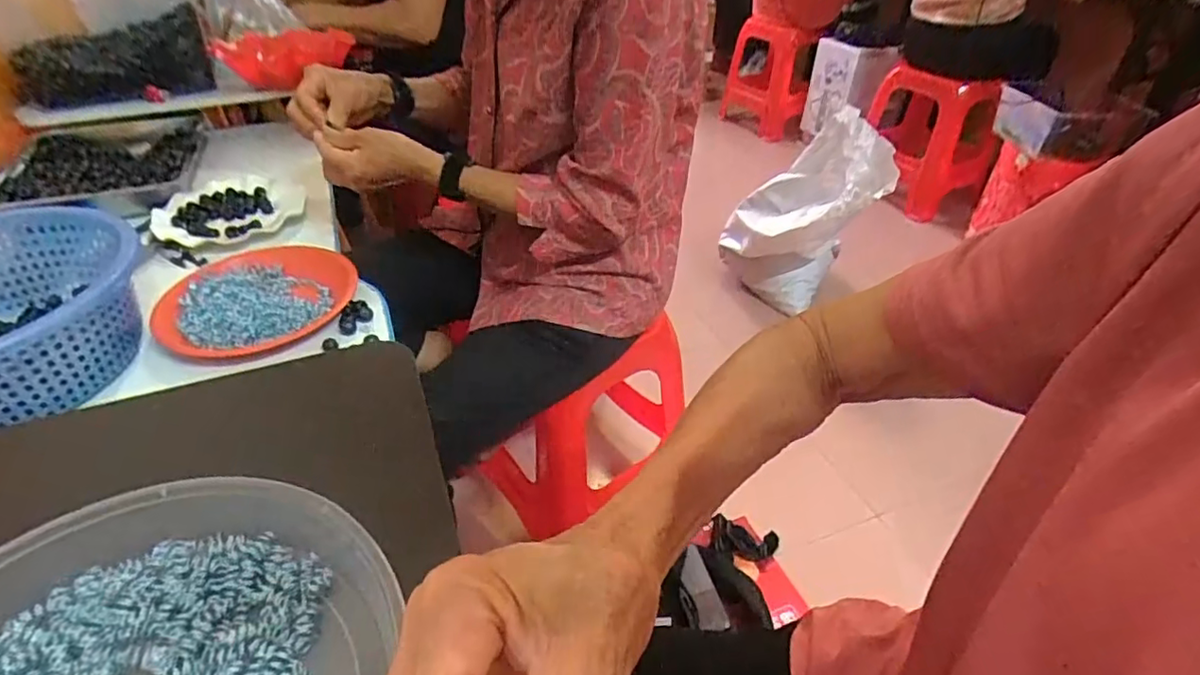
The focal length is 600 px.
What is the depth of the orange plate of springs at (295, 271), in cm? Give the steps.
Edges: (150, 331), (357, 271)
True size ≈ 22.8 cm
Apparent size = √((357 − 150)² + (331 − 271)²) = 216 px
Depth = focal length × true size / apparent size = 600 × 22.8 / 216 = 63.3 cm
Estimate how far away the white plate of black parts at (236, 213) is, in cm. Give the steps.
Edges: (149, 225), (306, 198)
True size ≈ 21.3 cm
Apparent size = √((306 − 149)² + (225 − 198)²) = 159 px
Depth = focal length × true size / apparent size = 600 × 21.3 / 159 = 80.4 cm
